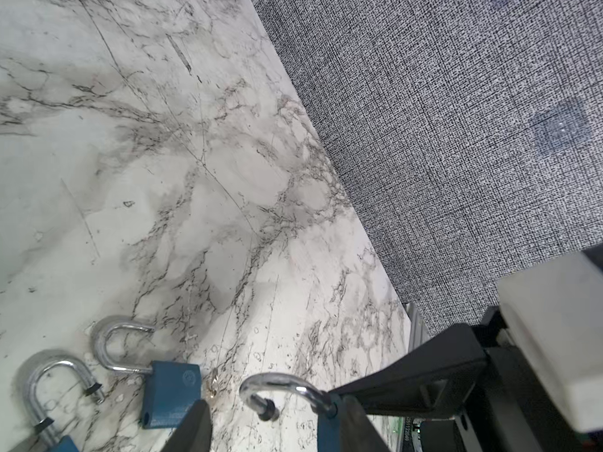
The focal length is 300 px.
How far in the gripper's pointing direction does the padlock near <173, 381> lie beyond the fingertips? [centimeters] About 8 centimeters.
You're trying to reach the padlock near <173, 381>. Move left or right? I'd say left.
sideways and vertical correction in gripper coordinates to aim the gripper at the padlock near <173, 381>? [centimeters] Go 6 centimeters left and 8 centimeters down.
